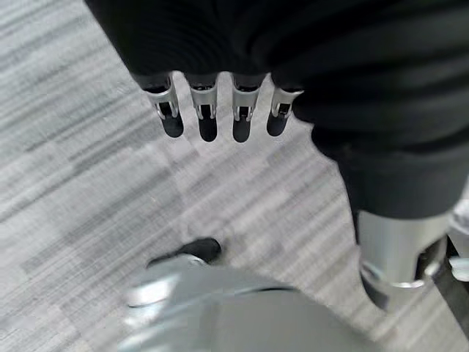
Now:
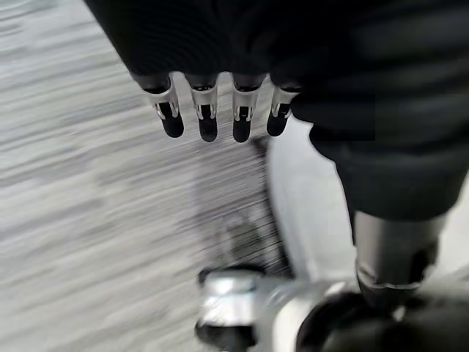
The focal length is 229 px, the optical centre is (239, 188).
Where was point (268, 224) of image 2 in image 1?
hidden
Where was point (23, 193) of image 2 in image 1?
[117, 162]
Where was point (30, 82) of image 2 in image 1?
[91, 52]
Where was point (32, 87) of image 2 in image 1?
[94, 57]
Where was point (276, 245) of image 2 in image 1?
hidden
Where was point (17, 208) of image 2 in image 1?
[115, 177]
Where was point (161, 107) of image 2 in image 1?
on the gripper
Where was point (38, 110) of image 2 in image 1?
[107, 79]
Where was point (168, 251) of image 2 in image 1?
[264, 190]
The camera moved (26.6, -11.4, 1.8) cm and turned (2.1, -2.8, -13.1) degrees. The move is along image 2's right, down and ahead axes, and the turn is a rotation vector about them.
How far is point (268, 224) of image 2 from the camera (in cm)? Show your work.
In image 1: hidden, so can't triangulate
Depth by eye ≈ 62.5 cm
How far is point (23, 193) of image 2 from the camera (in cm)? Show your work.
In image 1: (117, 162)
Lens distortion: small
Corrected for the turn = (117, 162) rotated by (-2.1, 2.8, 13.1) degrees = (139, 146)
Disparity in x = 139 − 23 = 116 px
Pixels from centre = 139 − 239 = -100 px
Depth = (focal length × move right − pixels from centre × move ahead) / disparity = (229 × 26.6 − (-100) × 1.8) / 116 = (6091.4 − (-180)) / 116 = 6271.4 / 116 = 54.1 cm
